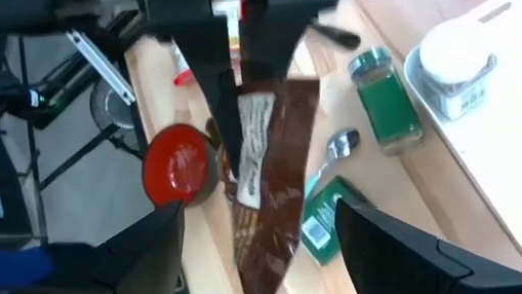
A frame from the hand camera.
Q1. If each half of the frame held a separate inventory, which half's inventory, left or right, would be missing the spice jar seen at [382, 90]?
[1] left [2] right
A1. [1]

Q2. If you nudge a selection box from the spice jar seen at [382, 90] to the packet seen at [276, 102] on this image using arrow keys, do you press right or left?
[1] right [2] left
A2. [2]

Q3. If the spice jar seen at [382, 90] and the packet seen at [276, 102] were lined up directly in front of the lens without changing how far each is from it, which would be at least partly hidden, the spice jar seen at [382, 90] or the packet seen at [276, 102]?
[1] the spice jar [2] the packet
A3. [1]

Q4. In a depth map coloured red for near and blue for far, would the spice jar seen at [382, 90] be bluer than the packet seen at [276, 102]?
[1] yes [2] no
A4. [1]

